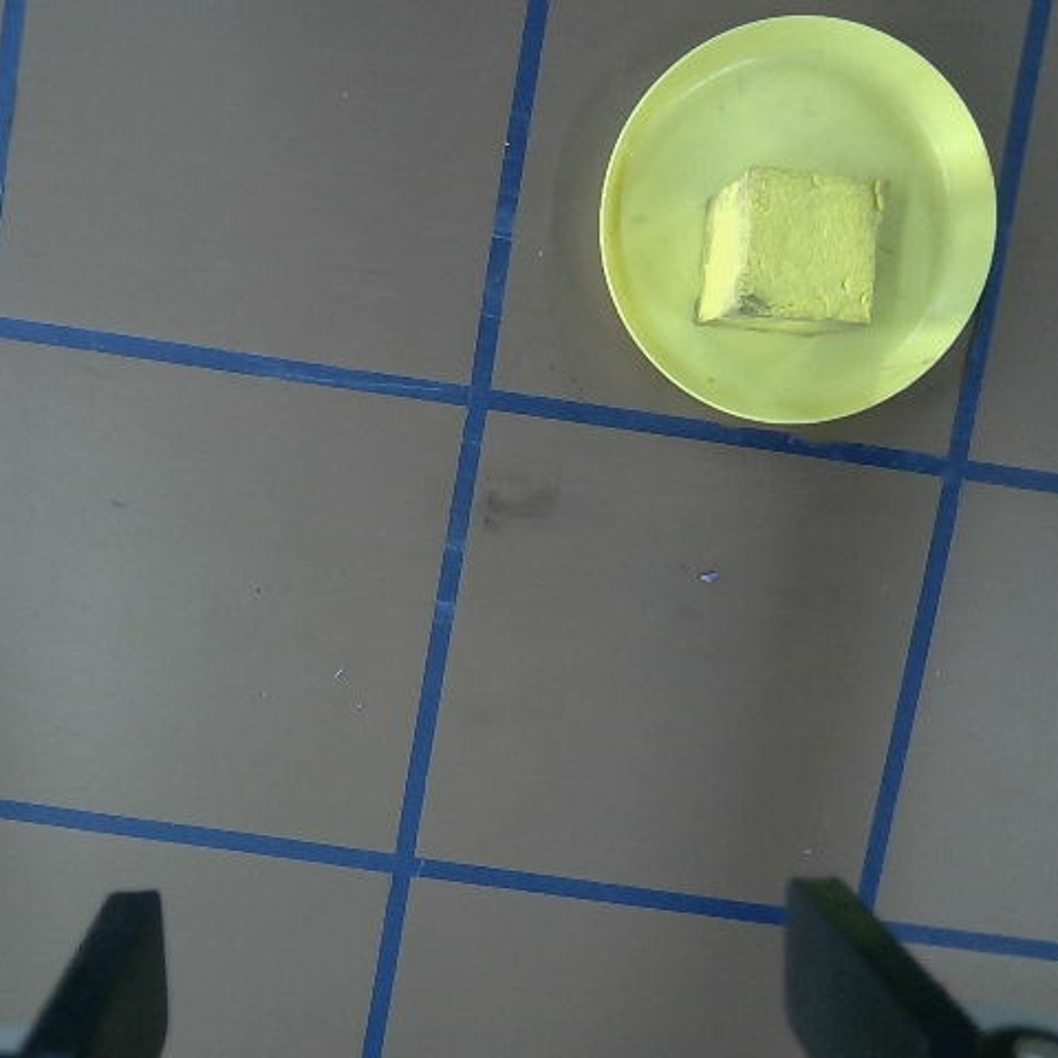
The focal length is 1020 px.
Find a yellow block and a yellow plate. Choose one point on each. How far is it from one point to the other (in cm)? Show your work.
Yellow block: at (792, 250), depth ≈ 42.4 cm
Yellow plate: at (673, 245), depth ≈ 48.4 cm
Gap in the image plane ≈ 3.8 cm
Depth gap = 48.4 - 42.4 = 6.0 cm
Straight-line distance = √(gap in the image plane² + depth gap²) = √(3.8² + 6.0²) = 7.1 cm
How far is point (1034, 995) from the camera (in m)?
0.528
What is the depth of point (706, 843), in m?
0.517
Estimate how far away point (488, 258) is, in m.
0.485
